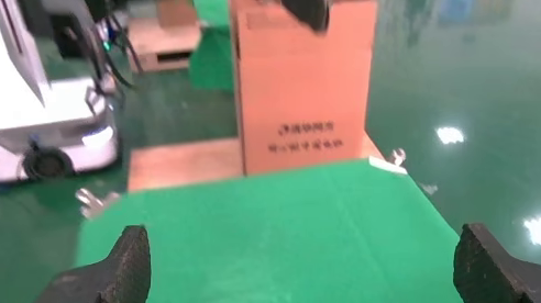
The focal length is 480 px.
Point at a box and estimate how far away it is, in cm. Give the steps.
Pixel: (301, 70)
Endpoints: (237, 80), (369, 70)
Span in the image = √((369 - 237)² + (80 - 70)²) = 132 px
Actual span ≈ 42.3 cm
Depth = focal length · actual span / span in the image = 480 · 42.3 / 132 = 153.8 cm
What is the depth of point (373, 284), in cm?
68.7
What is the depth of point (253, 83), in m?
1.487
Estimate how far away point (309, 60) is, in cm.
147.1
